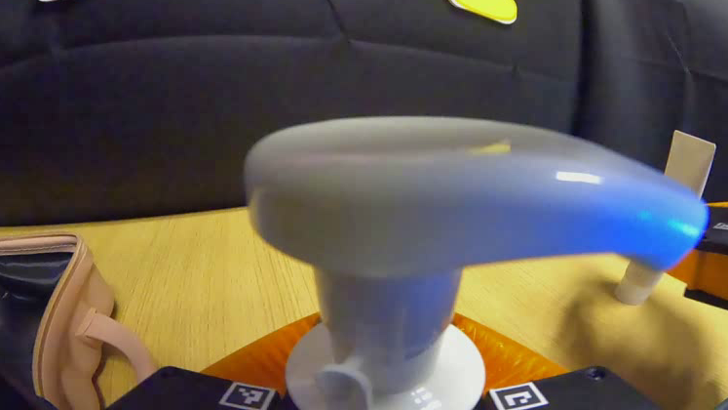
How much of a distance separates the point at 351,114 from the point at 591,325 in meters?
0.365

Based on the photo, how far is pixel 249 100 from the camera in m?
0.312

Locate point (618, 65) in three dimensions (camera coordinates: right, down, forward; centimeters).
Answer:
(54.6, -32.2, 43.7)

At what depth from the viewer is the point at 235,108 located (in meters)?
0.313

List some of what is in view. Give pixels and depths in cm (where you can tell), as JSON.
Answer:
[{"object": "pink-trimmed suitcase", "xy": [56, 313]}, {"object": "white pump bottle", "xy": [387, 306], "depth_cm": 6.5}]

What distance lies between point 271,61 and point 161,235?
27.0 cm

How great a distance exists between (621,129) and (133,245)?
890mm

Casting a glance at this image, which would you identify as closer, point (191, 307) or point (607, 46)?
point (191, 307)

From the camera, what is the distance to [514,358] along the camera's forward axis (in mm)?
88

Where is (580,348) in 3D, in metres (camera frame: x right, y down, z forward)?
(0.161, 0.132, 0.174)

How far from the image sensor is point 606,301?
21.5 centimetres

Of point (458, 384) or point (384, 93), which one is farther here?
point (384, 93)

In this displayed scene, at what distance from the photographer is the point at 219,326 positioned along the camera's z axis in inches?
9.00

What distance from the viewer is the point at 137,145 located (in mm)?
291

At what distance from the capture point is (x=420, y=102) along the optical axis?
15.30 inches

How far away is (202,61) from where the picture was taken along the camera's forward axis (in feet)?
0.867

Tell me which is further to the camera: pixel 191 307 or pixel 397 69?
pixel 397 69

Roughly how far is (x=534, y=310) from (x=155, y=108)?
0.441 meters
